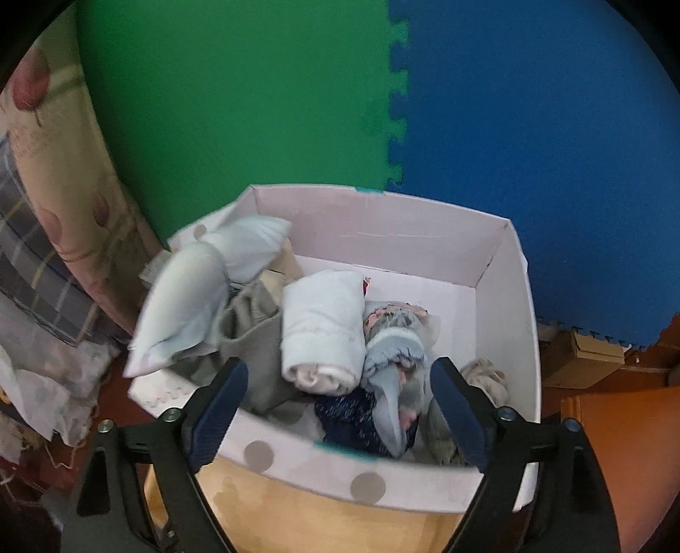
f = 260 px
- Need depth of the box at pixel column 506, row 298 from the camera. Answer in cm.
- It's about 20.4 cm away.
- distance camera pixel column 467, row 249
Answer in cm.
- Its depth is about 26.3 cm.
- What depth does the camera see pixel column 470, row 292 at, in cm?
- Its depth is about 30.0 cm.
- Distance, pixel column 113, row 255 to the box at pixel column 506, row 298, in cm?
- That's roughly 74.1 cm.
- Pixel column 266, row 145 or pixel column 226, row 190: which one is nearer the camera?
- The closer one is pixel column 266, row 145.
- Compare the depth of pixel column 505, row 306 and pixel column 113, row 255; which is closer to the camera?
- I'd say pixel column 505, row 306.
- Tell me the distance from the camera to pixel column 325, row 354. Answer in cm.
- Close to 15.4 cm.
- Straight-line distance, pixel column 470, row 292 to pixel column 266, row 145, in cm?
- Close to 39.1 cm.
